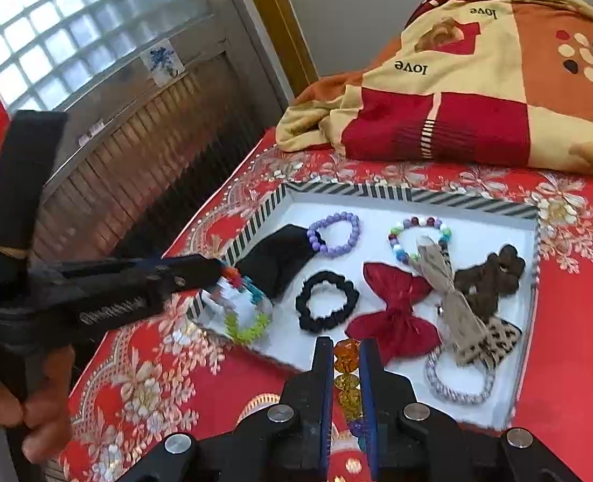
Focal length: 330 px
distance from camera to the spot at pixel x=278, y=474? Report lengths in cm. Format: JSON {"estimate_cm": 6.1}
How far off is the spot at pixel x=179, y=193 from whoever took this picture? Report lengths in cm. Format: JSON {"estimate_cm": 66.5}
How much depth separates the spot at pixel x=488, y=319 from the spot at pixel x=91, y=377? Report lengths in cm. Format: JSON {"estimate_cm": 16.0}
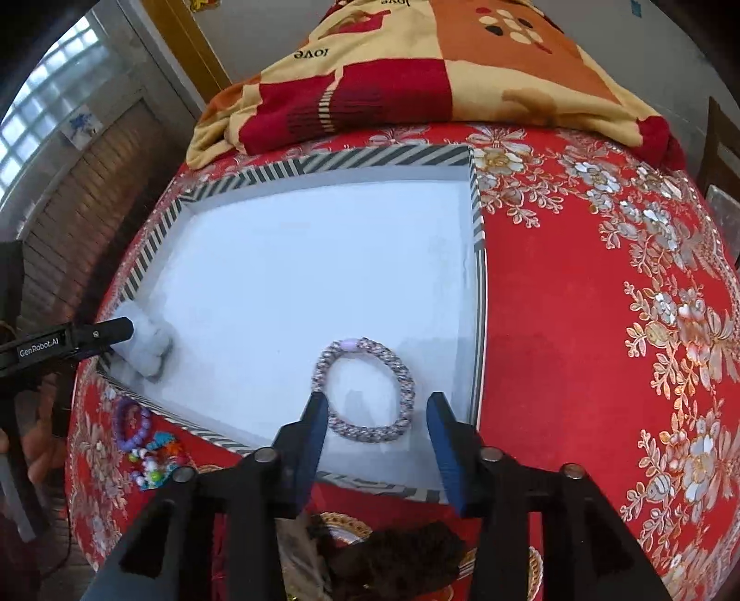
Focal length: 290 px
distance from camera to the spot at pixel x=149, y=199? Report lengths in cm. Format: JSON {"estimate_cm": 43.9}
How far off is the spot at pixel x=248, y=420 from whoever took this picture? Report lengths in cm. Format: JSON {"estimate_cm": 16.4}
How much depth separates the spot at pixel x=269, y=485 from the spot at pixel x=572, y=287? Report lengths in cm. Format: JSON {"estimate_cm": 8.1}
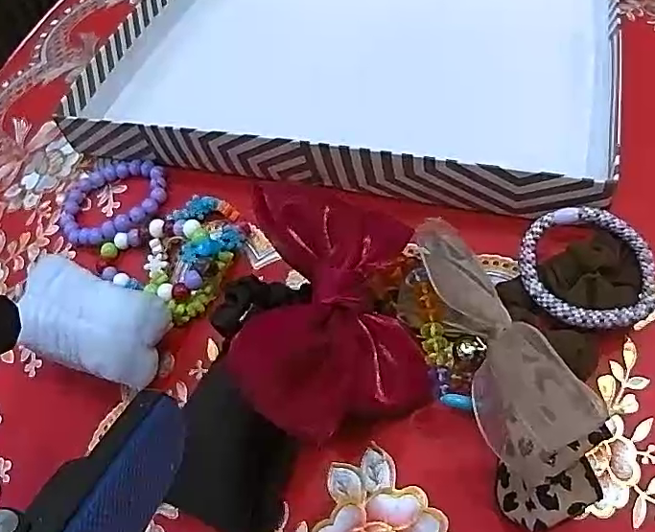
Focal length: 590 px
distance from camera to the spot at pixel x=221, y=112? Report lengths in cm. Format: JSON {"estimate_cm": 35.6}
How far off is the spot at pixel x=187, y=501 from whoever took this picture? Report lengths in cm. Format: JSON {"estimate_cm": 21.7}
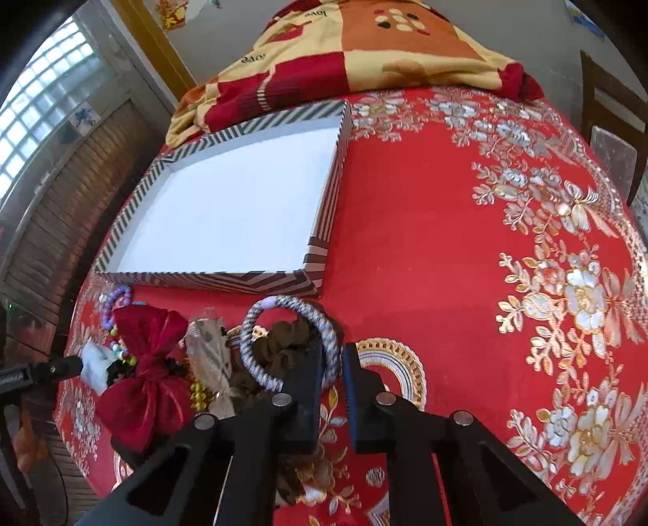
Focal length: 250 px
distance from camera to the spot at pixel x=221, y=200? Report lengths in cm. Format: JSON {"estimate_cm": 24.8}
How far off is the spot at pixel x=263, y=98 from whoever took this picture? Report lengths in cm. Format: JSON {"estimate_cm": 30.6}
